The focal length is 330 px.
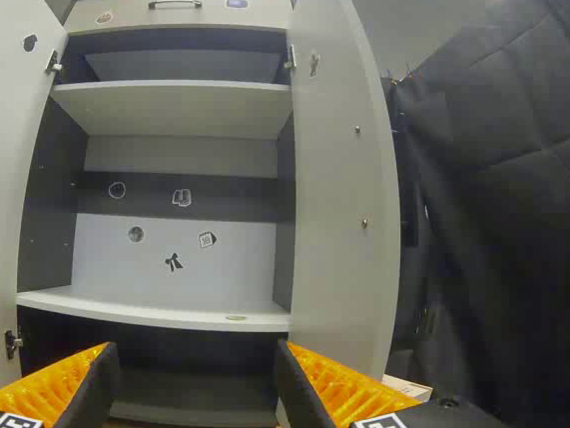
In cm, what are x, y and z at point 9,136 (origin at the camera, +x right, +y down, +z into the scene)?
(-39.9, -13.7, 32.9)

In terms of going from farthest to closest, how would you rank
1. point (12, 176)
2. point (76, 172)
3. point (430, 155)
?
point (430, 155) > point (76, 172) > point (12, 176)

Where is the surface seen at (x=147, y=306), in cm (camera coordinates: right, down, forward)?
(-24.3, 19.5, 51.9)

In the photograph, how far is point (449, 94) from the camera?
3.253 ft

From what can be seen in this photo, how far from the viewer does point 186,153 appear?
28.49 inches

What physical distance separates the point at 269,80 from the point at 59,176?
0.551 metres

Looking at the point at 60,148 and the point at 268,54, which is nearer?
the point at 60,148

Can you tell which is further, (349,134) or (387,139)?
(349,134)

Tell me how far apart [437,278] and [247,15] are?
3.629 feet

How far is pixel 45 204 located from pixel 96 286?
0.266 meters

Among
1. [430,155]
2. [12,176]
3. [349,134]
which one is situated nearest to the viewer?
[349,134]

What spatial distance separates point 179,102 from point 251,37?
218 millimetres

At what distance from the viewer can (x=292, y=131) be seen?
24.30 inches

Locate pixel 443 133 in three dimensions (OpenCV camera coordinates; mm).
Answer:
(610, -323, 1054)

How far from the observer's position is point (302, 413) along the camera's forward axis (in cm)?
9.8

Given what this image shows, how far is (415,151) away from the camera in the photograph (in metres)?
1.218

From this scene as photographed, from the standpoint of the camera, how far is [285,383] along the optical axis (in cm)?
12.5

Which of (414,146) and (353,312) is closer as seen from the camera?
(353,312)

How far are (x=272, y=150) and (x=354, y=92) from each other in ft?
1.670

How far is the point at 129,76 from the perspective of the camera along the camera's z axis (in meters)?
0.652

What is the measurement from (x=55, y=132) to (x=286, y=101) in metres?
0.465

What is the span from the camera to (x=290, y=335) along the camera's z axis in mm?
431

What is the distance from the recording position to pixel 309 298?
377 millimetres
